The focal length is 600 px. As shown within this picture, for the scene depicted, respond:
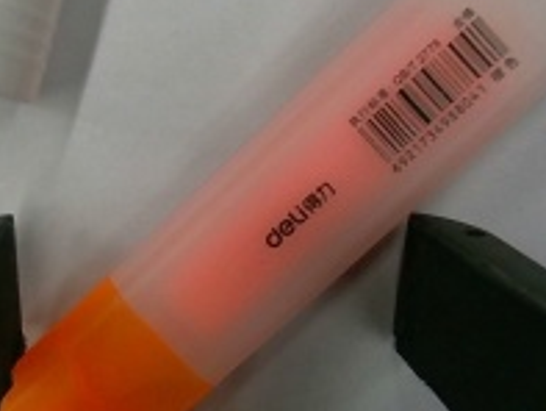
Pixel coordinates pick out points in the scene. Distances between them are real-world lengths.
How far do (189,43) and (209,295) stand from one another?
0.138ft

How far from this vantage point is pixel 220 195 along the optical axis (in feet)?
0.294

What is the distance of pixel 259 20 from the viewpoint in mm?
101

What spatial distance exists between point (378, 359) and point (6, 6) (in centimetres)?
8.2

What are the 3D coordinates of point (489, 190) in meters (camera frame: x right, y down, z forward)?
(0.035, -0.002, 0.108)

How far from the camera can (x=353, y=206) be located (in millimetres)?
91

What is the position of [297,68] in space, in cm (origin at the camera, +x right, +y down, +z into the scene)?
(0.4, -2.3, 10.2)

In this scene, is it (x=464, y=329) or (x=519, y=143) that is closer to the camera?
(x=464, y=329)

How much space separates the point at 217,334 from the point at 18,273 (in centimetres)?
3.6

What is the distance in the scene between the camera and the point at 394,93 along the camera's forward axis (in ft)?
0.294

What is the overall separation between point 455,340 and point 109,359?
49mm

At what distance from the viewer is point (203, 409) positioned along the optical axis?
0.350ft

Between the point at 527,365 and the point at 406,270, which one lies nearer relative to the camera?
the point at 527,365

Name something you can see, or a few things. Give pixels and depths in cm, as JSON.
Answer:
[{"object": "orange highlighter", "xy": [295, 223], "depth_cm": 9.0}]

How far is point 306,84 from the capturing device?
10.2cm

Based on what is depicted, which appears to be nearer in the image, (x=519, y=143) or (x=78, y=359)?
(x=78, y=359)

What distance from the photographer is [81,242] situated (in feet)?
0.330

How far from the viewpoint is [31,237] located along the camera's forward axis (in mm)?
100
